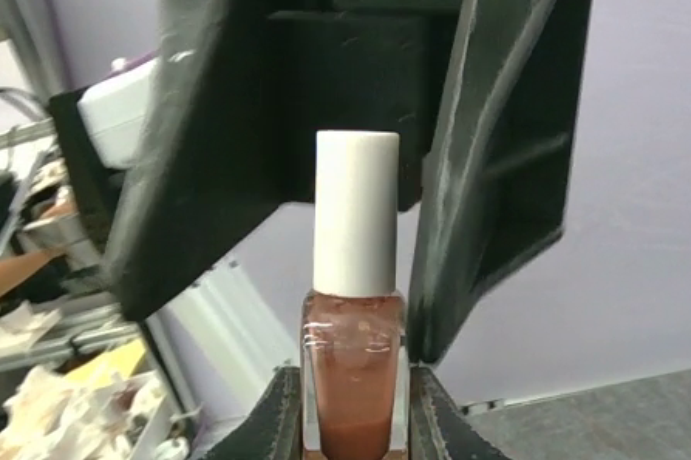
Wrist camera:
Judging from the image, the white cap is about three centimetres long.
